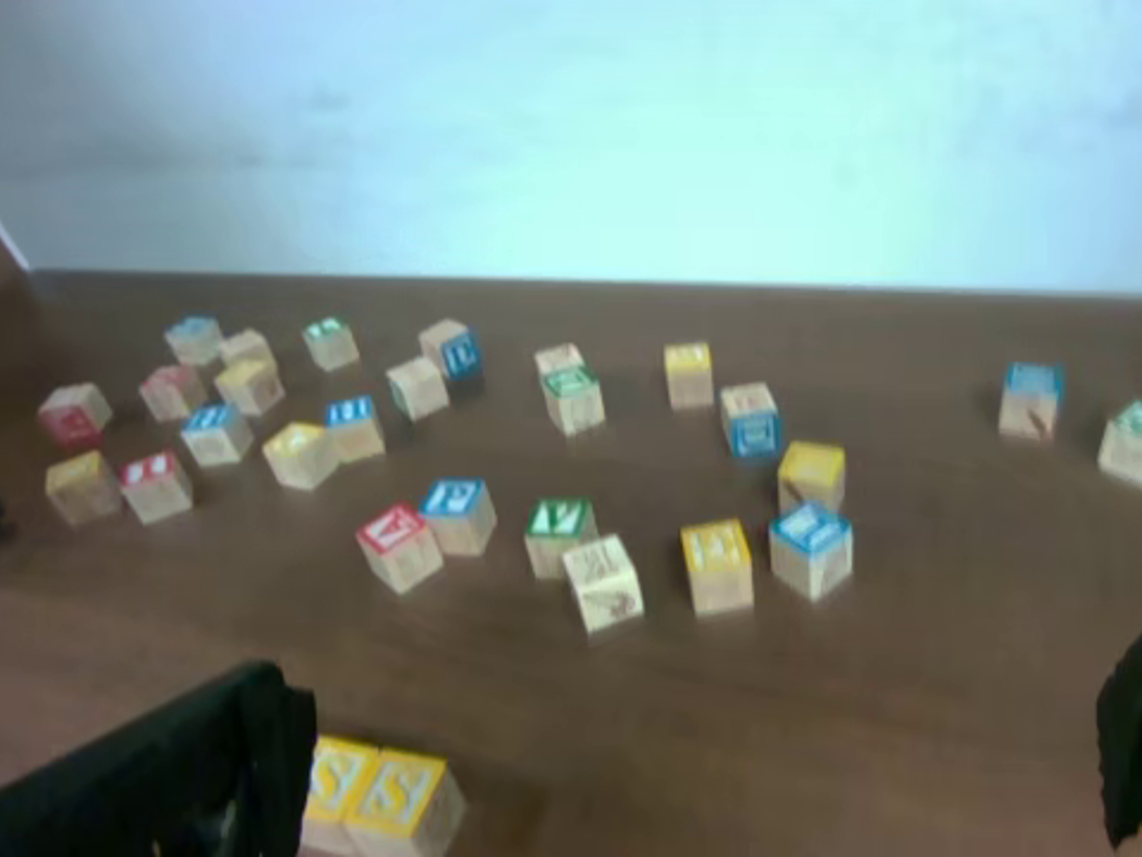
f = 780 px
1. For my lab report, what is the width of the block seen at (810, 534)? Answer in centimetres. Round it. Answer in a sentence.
That'd be about 4 cm.
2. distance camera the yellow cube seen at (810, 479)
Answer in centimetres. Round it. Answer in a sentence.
The yellow cube seen at (810, 479) sits about 42 cm away.
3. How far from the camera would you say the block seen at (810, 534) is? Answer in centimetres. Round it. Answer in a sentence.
It's 38 cm away.
